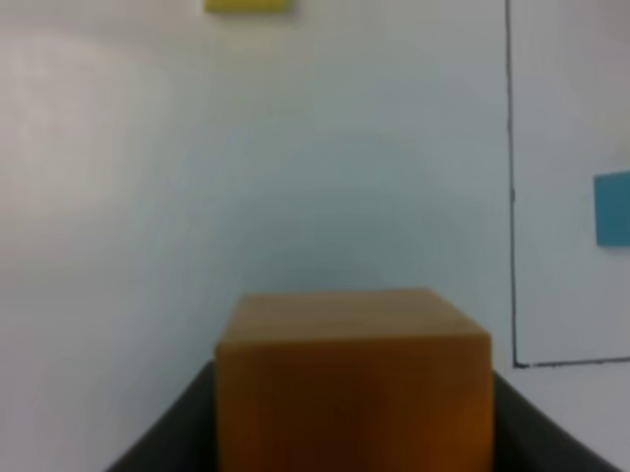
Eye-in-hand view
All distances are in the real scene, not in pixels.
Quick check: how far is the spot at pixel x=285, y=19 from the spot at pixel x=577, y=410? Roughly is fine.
roughly 24cm
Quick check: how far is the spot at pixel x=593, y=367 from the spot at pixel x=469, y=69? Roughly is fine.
roughly 18cm
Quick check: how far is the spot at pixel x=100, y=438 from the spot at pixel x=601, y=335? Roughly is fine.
roughly 31cm
